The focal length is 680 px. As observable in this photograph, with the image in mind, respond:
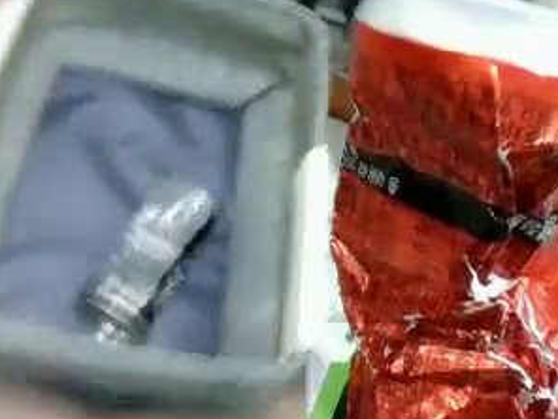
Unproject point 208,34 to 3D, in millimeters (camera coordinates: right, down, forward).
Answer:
(-58, -137, 530)

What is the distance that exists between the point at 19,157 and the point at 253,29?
201mm

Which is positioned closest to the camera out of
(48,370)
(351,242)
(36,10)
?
(351,242)

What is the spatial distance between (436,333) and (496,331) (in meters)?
0.010

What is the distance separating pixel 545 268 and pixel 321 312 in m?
0.285

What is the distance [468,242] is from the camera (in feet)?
0.355

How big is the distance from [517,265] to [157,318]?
1.217 ft

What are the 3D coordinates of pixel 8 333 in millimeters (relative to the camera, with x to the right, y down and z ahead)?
(-138, 60, 324)

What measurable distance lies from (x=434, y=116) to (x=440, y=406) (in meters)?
0.051

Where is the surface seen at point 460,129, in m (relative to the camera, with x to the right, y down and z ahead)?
(0.028, -0.013, 0.103)

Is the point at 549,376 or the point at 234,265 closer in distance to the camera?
the point at 549,376

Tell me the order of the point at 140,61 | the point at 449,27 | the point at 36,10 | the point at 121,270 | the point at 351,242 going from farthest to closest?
1. the point at 140,61
2. the point at 36,10
3. the point at 121,270
4. the point at 351,242
5. the point at 449,27

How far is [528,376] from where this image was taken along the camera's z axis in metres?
0.111

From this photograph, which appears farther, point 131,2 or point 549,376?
point 131,2

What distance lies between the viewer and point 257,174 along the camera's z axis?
0.525 metres

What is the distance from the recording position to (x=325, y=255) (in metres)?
0.407

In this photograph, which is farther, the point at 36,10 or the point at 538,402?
the point at 36,10

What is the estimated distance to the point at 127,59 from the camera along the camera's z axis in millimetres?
535

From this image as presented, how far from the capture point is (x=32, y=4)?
44.9cm

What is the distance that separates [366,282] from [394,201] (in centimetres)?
1.6

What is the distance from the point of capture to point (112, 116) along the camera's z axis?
523 millimetres

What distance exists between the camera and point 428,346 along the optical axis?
115 millimetres

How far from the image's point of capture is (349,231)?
0.121 metres
